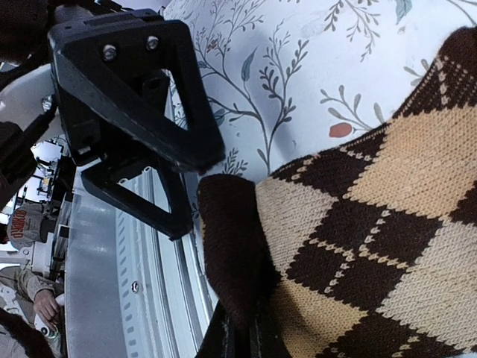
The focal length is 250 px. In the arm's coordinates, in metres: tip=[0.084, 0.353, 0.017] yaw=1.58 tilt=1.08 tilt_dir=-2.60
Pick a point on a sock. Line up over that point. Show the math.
Sock: pixel (368, 219)
Going straight down, the gripper lands at: (261, 305)
Error right in the picture ~ 0.053 m
Error up in the picture ~ 0.026 m
Picture right, in the arm's axes = (cos(yaw), sin(yaw)) = (cos(1.58), sin(1.58)) = (-0.009, 1.000)
Picture up, in the arm's axes = (-sin(yaw), cos(yaw)) = (-1.000, -0.009)
Move = error right * picture right + error up * picture up = 0.053 * (-0.009, 1.000) + 0.026 * (-1.000, -0.009) = (-0.026, 0.053) m
Goal = tip + move = (0.084, 0.353) + (-0.026, 0.053) = (0.058, 0.406) m
Distance to move = sqrt((-0.026)**2 + 0.053**2) = 0.059 m
Lined up already (within 0.02 m)? 0.059 >= 0.02, so no
